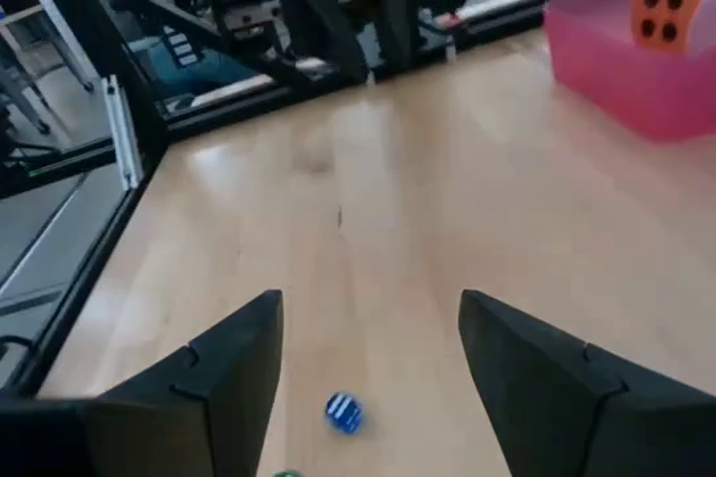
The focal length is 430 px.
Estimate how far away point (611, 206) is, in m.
0.275
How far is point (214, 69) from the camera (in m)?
1.868
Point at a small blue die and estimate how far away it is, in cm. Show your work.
Position in the image: (342, 404)
Opposite edges: (344, 392), (344, 432)
Apparent size = 432 - 392 = 40 px
Actual size: about 1.8 cm
Depth = focal length * actual size / apparent size = 430 * 1.8 / 40 = 19.4 cm
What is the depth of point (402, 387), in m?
0.221
